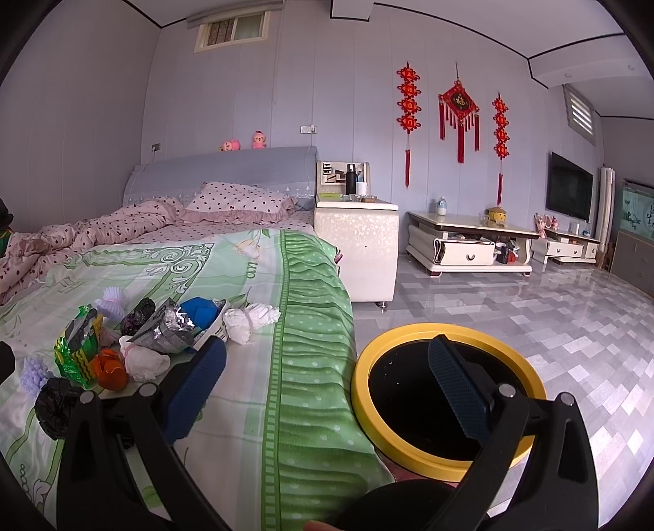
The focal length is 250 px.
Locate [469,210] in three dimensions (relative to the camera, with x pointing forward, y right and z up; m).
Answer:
(2.447, 1.582, 0.618)

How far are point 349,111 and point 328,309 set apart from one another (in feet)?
7.59

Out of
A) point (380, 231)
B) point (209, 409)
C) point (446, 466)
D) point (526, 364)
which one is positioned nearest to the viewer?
point (446, 466)

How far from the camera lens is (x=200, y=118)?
202.7 centimetres

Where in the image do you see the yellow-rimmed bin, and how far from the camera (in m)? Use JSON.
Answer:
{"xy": [413, 451], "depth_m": 0.171}

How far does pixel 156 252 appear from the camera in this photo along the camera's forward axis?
63.3 centimetres

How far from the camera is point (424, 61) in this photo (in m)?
1.90

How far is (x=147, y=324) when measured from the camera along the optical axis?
0.23 meters

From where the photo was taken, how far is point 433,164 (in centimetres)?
228.9

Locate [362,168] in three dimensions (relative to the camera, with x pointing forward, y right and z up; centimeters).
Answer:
(206.7, 29.6, 84.1)

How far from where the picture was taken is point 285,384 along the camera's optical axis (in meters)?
0.24

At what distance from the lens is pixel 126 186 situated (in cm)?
191.0

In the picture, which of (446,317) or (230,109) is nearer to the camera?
(446,317)

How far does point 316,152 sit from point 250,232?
5.636 feet

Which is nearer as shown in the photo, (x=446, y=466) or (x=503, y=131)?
(x=446, y=466)

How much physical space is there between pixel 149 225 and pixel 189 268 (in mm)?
1242

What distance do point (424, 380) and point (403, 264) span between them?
6.726ft

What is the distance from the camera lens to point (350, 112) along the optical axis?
210.8 centimetres
